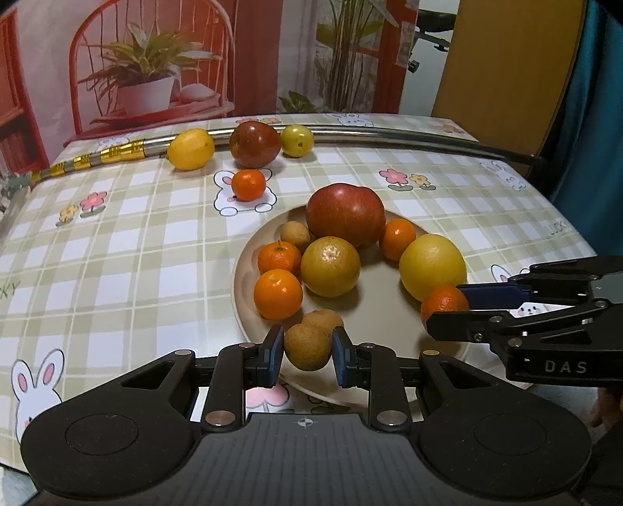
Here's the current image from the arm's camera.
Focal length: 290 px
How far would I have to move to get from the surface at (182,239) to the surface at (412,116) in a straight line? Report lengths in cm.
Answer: 60.3 centimeters or so.
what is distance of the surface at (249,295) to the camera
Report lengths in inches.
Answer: The depth is 8.3 inches.
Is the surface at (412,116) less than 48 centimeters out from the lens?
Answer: No
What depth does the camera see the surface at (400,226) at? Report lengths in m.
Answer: The depth is 0.252 meters.
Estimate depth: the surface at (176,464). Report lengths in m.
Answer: About 0.043 meters from the camera.
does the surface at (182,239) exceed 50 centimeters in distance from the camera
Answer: No
